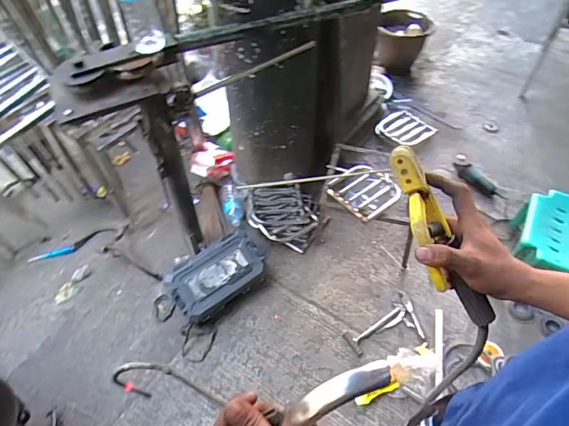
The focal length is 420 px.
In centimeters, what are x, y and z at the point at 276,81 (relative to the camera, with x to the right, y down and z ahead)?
(-3.0, -49.7, 157.8)

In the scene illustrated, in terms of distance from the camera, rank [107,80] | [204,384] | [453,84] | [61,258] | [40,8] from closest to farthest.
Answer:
[107,80] < [204,384] < [40,8] < [61,258] < [453,84]

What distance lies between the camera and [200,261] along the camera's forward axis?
1.594 m

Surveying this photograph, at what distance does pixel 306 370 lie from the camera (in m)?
1.519

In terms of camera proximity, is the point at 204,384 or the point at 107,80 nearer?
the point at 107,80

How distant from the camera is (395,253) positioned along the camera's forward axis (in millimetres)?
1839

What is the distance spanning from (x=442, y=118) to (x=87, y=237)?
78.75 inches

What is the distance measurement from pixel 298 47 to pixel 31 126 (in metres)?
1.062

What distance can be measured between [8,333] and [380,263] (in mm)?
1512

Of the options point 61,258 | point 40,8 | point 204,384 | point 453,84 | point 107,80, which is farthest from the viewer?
point 453,84

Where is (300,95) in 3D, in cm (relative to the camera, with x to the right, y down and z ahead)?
(6.3, -47.1, 168.4)

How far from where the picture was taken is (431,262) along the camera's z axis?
464mm

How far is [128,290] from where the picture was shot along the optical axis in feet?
5.738

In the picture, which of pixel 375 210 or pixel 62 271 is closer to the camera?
pixel 375 210

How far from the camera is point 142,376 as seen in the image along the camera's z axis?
4.882ft

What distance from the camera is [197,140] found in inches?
83.33

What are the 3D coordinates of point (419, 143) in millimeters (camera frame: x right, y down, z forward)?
(715, -369, 2216)

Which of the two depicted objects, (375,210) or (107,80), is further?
(375,210)

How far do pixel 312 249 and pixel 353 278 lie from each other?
0.734 ft

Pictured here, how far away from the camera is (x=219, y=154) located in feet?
6.629

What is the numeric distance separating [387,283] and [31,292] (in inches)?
58.83

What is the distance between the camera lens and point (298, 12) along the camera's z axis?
4.282ft

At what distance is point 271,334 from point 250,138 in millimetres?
805
